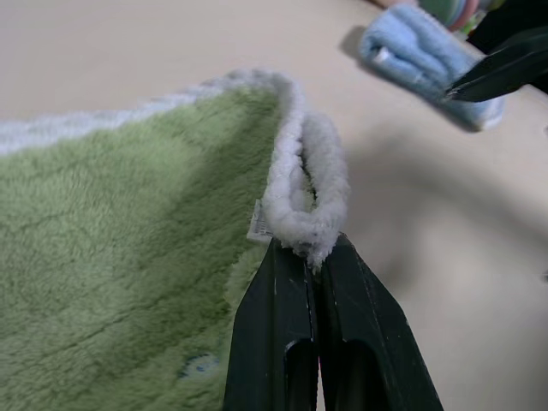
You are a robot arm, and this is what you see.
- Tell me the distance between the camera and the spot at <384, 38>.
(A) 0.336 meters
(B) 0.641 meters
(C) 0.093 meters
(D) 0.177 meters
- (A) 0.336 meters
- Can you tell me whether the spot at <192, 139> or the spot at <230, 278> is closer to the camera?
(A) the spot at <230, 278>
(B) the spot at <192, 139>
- (A) the spot at <230, 278>
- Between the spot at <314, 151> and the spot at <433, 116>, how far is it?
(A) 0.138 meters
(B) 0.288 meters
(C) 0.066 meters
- (B) 0.288 meters
